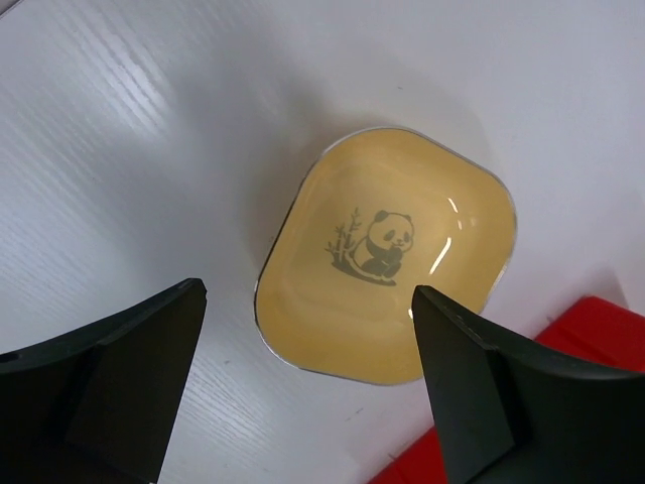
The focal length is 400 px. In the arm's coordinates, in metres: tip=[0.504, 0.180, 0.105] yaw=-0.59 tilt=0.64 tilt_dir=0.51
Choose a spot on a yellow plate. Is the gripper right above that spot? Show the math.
Yellow plate: at (393, 214)
Where the gripper would land: (264, 229)
Gap right in the picture ≈ 0.080 m
Gap up in the picture ≈ 0.005 m
Picture right, in the arm's axes = (cos(yaw), sin(yaw)) = (cos(-0.59), sin(-0.59)) = (0.831, -0.556)
Picture up, in the arm's axes = (-sin(yaw), cos(yaw)) = (0.556, 0.831)
Move = gap right × picture right + gap up × picture up = 0.080 × (0.831, -0.556) + 0.005 × (0.556, 0.831) = (0.069, -0.040) m
Target = tip + move = (0.504, 0.180) + (0.069, -0.040) = (0.573, 0.140) m
Length of the move = √(0.069² + (-0.040)²) = 0.080 m
Lined up (within 0.02 m)? 0.080 ≥ 0.02, so no
